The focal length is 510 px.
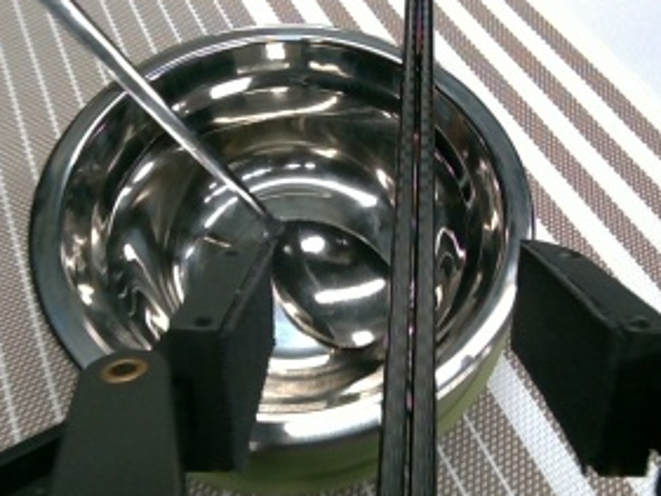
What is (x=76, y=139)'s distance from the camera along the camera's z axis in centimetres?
14.9

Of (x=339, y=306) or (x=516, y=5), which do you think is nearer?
(x=339, y=306)

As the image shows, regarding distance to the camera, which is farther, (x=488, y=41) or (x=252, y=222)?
(x=488, y=41)

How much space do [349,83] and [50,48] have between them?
155 mm

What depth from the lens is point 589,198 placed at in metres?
0.203

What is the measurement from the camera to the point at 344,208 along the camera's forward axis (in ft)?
0.629

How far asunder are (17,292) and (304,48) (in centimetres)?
13.2

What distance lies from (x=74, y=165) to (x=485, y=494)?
0.504ft

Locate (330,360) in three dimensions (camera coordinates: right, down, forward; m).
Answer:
(0.000, 0.036, 0.161)

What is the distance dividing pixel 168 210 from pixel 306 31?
7.7 centimetres

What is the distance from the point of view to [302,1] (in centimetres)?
25.9

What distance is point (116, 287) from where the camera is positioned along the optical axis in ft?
0.490

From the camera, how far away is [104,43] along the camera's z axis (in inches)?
6.08

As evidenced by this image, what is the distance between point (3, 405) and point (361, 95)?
0.155m

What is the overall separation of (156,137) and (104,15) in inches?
4.96

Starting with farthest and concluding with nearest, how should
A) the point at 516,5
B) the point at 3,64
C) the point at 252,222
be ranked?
the point at 516,5 > the point at 3,64 > the point at 252,222

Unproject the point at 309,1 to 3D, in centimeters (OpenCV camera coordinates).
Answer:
(-1.1, -12.6, 25.9)

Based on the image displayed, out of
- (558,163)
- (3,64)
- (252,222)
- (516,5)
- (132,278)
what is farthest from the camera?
(516,5)

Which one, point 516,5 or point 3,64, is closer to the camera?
point 3,64

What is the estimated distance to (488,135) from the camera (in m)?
0.153

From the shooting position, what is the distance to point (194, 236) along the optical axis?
18.3 cm

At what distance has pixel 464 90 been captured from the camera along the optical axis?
161mm

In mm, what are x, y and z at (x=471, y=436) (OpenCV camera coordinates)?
(45, 59, 159)
